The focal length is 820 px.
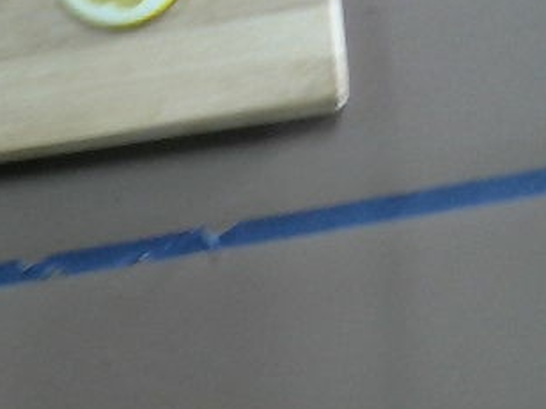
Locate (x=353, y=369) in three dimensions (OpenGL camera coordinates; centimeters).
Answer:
(3.1, -6.4, -32.0)

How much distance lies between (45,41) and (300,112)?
0.104 meters

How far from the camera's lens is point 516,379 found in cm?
31.6

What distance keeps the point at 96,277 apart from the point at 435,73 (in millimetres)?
155

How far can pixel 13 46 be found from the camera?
1.059 feet

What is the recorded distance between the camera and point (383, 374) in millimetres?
319

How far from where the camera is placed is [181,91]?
317 mm

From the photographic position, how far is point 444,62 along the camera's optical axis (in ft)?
1.071

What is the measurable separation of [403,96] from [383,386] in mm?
113

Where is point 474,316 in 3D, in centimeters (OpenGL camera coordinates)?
(7.6, -4.3, -31.9)

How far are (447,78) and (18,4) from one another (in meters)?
0.169

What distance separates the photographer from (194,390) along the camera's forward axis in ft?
1.062

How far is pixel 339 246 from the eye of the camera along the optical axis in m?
0.324

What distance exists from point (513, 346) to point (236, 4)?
166mm

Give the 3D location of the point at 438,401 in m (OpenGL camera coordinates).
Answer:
(0.064, -0.076, -0.317)

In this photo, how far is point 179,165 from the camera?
1.085 feet

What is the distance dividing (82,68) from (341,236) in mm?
121

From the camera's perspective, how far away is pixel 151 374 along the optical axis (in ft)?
1.067
